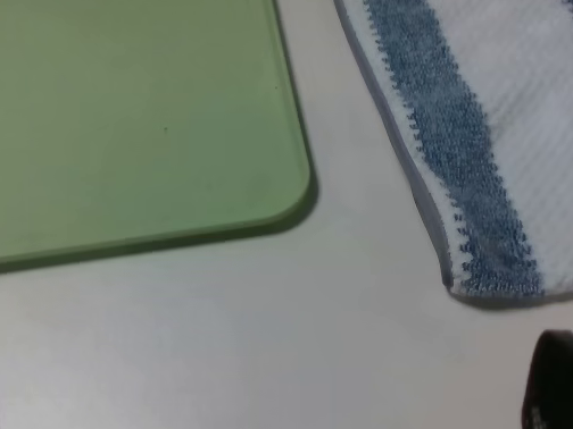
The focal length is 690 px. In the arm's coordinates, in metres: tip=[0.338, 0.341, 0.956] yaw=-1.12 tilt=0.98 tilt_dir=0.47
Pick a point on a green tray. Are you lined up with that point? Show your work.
Green tray: at (97, 101)
Where the gripper would land if it went straight down: below the picture
Offset right in the picture ≈ -0.099 m
Offset up in the picture ≈ 0.285 m
Picture right, in the arm's axes = (cos(yaw), sin(yaw)) = (cos(-1.12), sin(-1.12)) = (0.436, -0.900)
Picture up, in the arm's axes = (-sin(yaw), cos(yaw)) = (0.900, 0.436)
Move = offset right × picture right + offset up × picture up = -0.099 × (0.436, -0.900) + 0.285 × (0.900, 0.436) = (0.213, 0.213) m
Goal = tip + move = (0.338, 0.341) + (0.213, 0.213) = (0.551, 0.554) m
Length of the move = √(0.213² + 0.213²) = 0.301 m
Lined up (within 0.02 m)? 0.301 ≥ 0.02, so no
